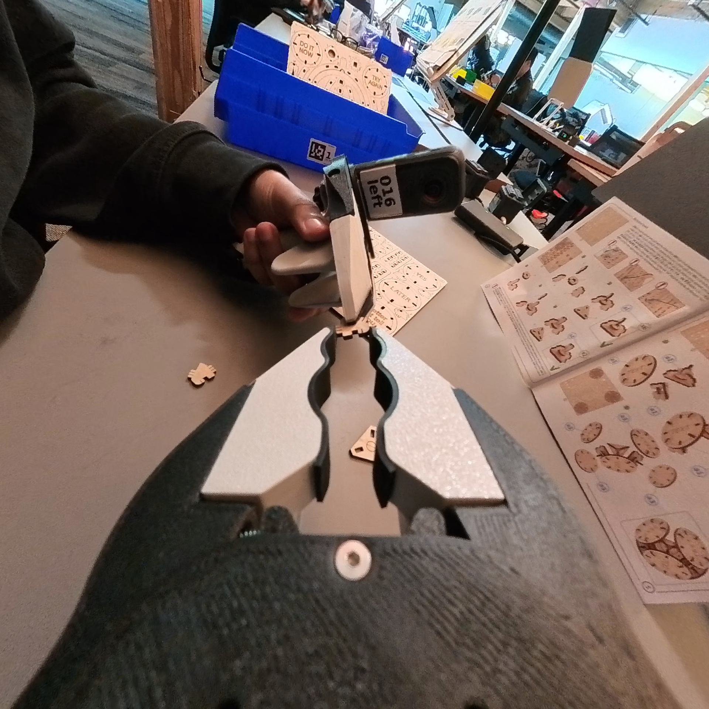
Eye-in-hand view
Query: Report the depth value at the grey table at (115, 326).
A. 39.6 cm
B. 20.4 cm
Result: B
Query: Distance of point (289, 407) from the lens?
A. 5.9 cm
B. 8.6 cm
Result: B
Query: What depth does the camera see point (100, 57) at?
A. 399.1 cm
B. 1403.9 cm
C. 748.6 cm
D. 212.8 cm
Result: D
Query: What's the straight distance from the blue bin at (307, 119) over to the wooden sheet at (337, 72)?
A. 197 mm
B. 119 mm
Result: A
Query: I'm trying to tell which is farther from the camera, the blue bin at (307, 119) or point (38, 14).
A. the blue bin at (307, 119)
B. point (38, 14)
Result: A
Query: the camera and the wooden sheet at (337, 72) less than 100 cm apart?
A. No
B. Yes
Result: B
